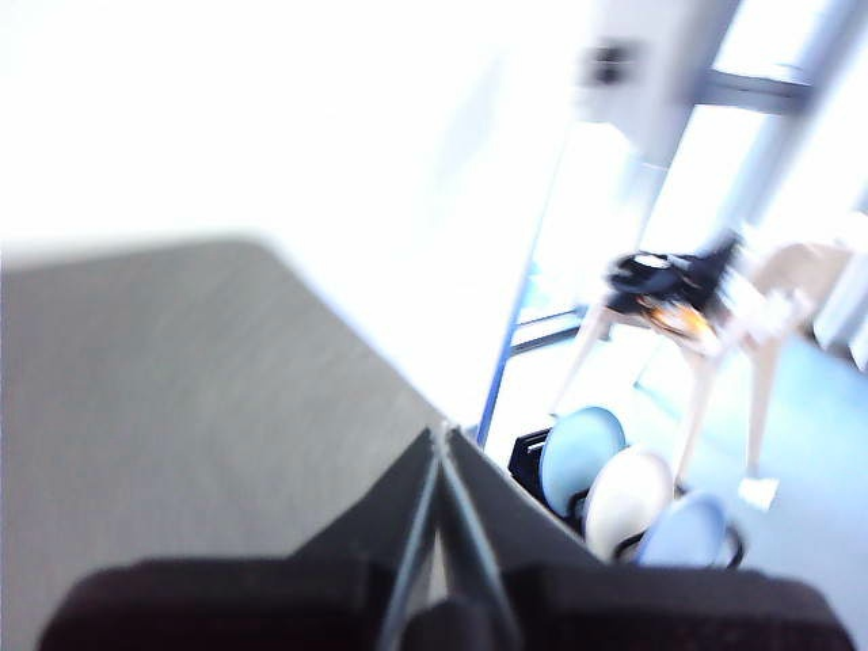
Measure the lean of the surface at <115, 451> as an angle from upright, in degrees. 90°
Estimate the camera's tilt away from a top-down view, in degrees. 63°
